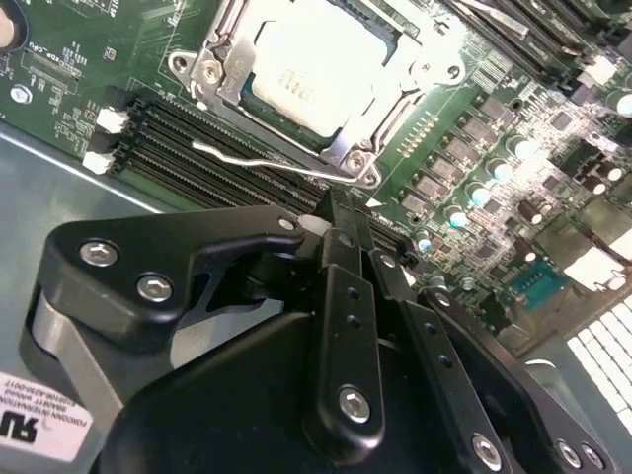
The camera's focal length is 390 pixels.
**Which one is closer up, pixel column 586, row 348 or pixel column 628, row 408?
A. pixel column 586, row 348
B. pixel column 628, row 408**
B.

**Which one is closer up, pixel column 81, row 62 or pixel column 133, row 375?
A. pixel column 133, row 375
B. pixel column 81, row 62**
A.

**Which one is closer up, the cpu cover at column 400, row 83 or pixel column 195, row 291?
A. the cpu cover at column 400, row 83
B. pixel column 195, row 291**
B.

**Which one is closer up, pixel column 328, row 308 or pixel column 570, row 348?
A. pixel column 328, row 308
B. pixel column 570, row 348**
A.

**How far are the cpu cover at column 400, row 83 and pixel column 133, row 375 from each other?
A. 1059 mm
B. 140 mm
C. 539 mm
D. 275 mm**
B.

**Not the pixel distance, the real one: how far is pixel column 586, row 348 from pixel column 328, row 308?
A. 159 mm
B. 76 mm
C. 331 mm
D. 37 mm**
A.

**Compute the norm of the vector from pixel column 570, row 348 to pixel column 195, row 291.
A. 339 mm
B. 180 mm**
B.

